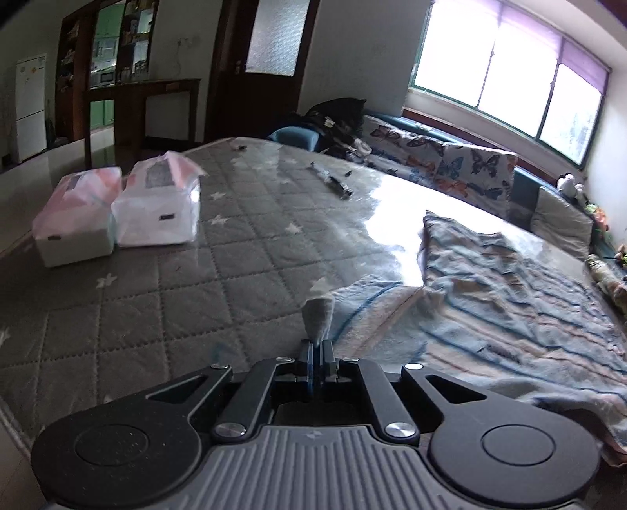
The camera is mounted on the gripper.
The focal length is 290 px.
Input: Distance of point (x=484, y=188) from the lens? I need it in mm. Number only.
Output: 1669
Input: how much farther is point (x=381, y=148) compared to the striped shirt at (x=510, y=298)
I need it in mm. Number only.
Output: 1443
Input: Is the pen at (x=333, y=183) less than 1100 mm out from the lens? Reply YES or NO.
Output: YES
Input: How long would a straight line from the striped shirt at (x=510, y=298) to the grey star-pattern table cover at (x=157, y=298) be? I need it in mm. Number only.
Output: 397
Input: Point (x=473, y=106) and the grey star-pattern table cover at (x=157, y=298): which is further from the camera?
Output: point (x=473, y=106)
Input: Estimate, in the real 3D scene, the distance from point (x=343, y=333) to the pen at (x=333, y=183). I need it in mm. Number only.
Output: 336
